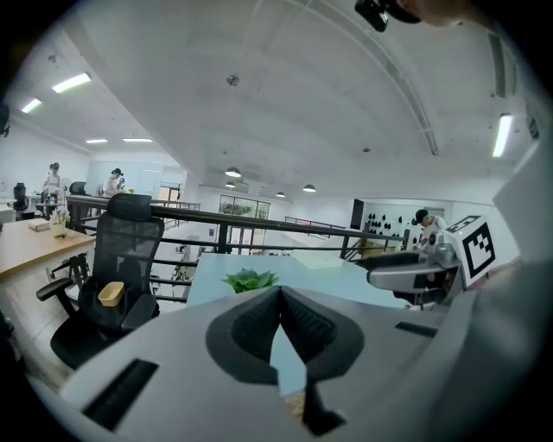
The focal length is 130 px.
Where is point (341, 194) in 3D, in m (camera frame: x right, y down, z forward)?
(2.602, -1.043, 4.725)

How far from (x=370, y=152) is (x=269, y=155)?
368.0cm

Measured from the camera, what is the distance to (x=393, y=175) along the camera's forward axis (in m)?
2.94

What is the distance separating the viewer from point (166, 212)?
72.8 cm

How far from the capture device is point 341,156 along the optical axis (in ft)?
13.24

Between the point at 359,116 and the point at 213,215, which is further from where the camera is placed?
the point at 359,116

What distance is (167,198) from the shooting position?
4.40m

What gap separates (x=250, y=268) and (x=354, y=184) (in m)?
4.90

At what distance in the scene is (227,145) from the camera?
4.38m

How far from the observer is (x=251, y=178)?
6866 millimetres

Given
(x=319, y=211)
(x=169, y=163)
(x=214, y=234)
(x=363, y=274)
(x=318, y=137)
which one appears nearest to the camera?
(x=363, y=274)

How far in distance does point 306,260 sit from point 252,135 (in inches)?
169.18

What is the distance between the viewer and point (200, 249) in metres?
6.89

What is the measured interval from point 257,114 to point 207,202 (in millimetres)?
5652

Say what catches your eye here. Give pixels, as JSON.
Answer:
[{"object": "leaves", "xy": [250, 280]}]

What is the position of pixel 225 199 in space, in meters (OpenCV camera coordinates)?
(-2.922, -1.243, 7.226)

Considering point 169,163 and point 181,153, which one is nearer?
point 181,153

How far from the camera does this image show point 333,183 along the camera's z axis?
5.09 metres
